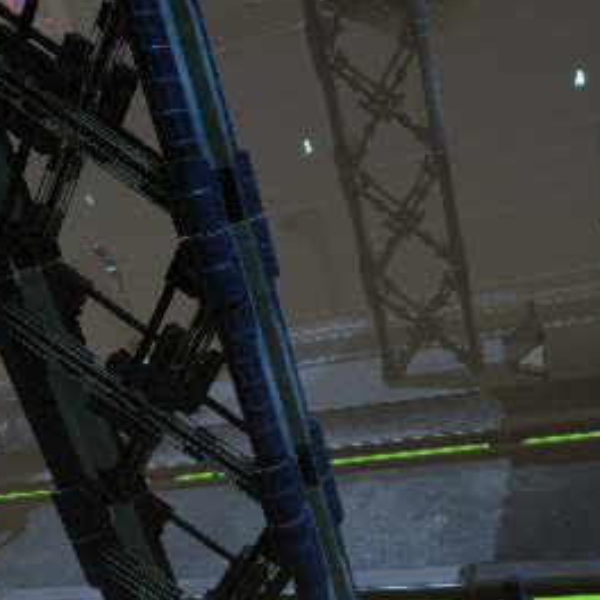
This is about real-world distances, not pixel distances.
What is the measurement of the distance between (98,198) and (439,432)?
85.3 ft

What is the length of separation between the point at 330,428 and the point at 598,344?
26.7 ft

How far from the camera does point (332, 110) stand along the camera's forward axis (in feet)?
67.0

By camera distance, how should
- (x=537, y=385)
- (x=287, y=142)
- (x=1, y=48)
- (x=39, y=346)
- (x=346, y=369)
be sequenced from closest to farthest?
1. (x=1, y=48)
2. (x=39, y=346)
3. (x=537, y=385)
4. (x=346, y=369)
5. (x=287, y=142)

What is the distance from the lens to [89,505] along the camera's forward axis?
830 cm

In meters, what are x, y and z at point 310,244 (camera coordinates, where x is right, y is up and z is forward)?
(0.66, 2.26, 35.46)

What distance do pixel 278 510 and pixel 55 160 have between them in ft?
14.5

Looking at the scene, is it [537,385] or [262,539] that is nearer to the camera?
[262,539]

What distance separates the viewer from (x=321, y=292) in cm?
3598

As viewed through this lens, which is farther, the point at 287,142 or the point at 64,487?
the point at 287,142

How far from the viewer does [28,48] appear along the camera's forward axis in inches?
283

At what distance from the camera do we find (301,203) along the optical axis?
116 ft

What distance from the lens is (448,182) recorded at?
19.9 metres

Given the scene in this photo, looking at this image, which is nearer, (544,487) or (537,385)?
(544,487)

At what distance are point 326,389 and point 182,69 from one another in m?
16.6

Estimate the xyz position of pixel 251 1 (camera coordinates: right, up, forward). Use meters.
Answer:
(-1.78, 12.06, 34.51)

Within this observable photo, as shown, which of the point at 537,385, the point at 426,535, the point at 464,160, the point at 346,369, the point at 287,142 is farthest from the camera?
the point at 287,142

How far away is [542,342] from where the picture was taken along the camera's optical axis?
19.2m

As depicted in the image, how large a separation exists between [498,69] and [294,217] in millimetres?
10059

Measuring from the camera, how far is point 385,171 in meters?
33.5

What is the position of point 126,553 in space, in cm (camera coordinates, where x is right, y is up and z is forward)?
(-208, -308, 854)

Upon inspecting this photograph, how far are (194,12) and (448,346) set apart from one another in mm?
14675

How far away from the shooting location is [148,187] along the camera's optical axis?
7.08m
